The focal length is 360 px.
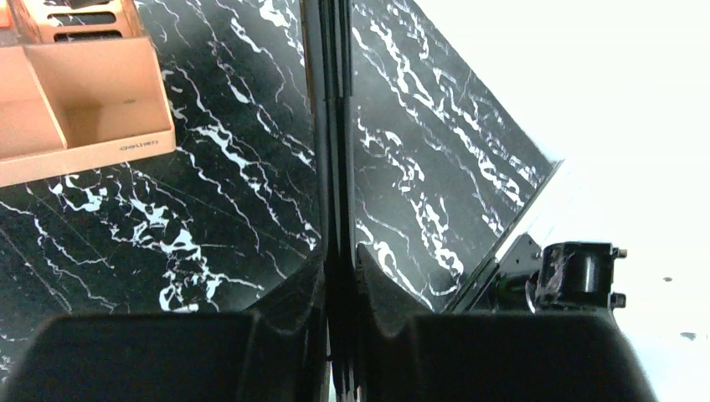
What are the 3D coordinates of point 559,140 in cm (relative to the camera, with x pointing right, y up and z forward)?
(34.1, 10.4, 57.9)

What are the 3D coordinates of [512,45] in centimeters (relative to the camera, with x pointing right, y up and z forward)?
(24.5, 23.7, 53.5)

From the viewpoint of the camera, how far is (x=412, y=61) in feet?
1.72

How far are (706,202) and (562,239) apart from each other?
0.632ft

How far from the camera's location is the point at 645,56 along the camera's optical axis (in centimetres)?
44.0

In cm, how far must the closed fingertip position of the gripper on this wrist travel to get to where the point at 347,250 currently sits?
4.4

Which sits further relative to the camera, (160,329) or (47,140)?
(47,140)

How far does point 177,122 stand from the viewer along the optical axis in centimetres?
37.0

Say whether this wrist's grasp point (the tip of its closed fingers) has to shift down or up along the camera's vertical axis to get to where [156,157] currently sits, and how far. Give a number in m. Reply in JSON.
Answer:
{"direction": "up", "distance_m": 0.063}

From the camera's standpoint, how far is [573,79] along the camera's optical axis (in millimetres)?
507

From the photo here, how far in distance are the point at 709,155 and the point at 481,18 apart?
35.3 cm

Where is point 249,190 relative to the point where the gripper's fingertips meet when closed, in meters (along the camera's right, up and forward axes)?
(-0.100, 0.032, 0.228)

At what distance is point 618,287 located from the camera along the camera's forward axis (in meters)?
0.32

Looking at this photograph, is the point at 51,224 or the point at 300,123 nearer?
the point at 51,224

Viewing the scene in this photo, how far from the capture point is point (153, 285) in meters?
0.32

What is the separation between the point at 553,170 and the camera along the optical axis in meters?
0.57

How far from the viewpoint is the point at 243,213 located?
367 mm

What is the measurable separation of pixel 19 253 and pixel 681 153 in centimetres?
74.7

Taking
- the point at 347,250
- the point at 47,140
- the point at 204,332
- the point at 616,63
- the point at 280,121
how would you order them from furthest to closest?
the point at 616,63
the point at 280,121
the point at 47,140
the point at 347,250
the point at 204,332

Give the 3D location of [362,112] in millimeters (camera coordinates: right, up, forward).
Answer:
(18, 118, 464)

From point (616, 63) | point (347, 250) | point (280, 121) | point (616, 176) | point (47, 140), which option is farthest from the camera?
point (616, 176)

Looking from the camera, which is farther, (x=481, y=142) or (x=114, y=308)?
(x=481, y=142)

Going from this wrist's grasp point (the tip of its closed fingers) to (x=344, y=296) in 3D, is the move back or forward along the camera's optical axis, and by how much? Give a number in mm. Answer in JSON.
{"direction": "back", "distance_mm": 46}

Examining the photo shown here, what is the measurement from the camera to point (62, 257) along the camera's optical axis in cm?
29.9

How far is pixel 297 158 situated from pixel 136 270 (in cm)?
19.4

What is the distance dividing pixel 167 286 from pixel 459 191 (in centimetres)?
36.2

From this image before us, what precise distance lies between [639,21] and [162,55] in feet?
1.80
